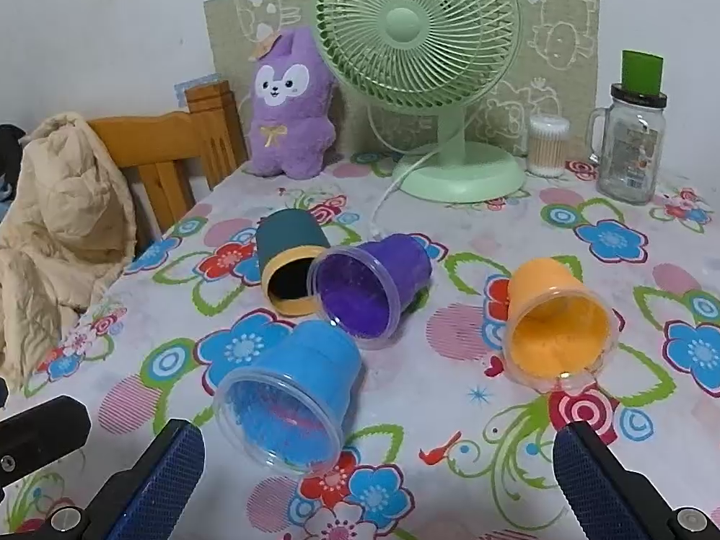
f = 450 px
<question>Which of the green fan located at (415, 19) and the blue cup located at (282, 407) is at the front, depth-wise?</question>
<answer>That's the blue cup.</answer>
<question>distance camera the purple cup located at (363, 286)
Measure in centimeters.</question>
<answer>37.8 centimeters or so.</answer>
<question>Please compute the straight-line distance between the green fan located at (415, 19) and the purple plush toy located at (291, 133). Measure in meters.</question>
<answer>Close to 0.272 meters.</answer>
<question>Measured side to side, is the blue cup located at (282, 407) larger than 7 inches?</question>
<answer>nope</answer>
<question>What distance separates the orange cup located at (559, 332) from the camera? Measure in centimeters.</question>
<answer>32.0 centimeters from the camera.</answer>
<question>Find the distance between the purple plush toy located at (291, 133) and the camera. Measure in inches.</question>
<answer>Close to 22.7 inches.</answer>
